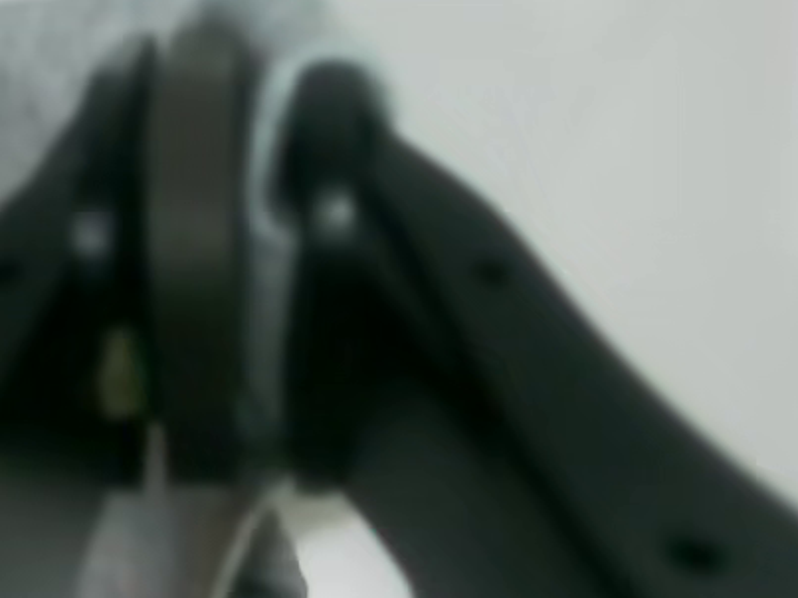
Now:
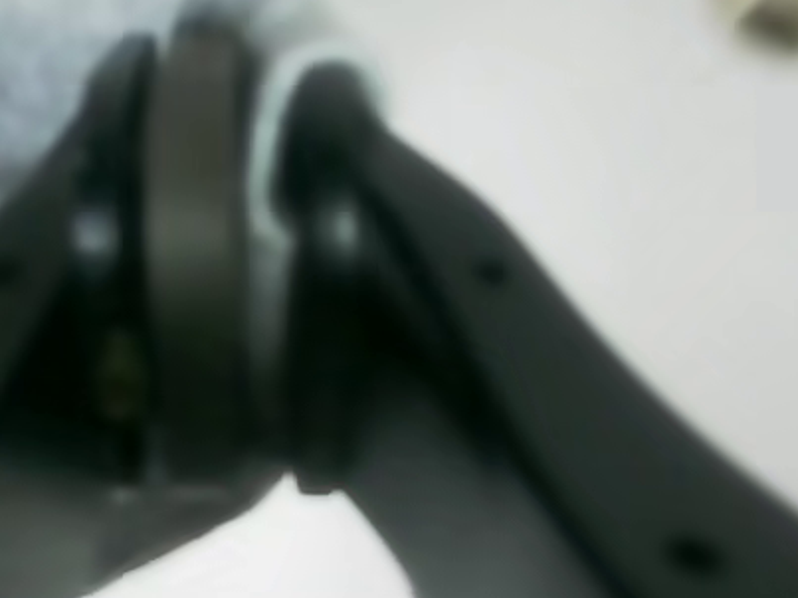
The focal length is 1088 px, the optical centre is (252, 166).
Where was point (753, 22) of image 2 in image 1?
out of view
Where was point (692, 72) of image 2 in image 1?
out of view
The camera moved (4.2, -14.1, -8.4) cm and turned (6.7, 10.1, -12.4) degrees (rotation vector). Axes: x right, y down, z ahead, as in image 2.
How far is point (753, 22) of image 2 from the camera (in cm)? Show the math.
Same point in image 1: out of view, so can't triangulate
Depth by eye ≈ 45.7 cm
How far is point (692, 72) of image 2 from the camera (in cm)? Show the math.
Same point in image 1: out of view, so can't triangulate
Depth by eye ≈ 44.6 cm
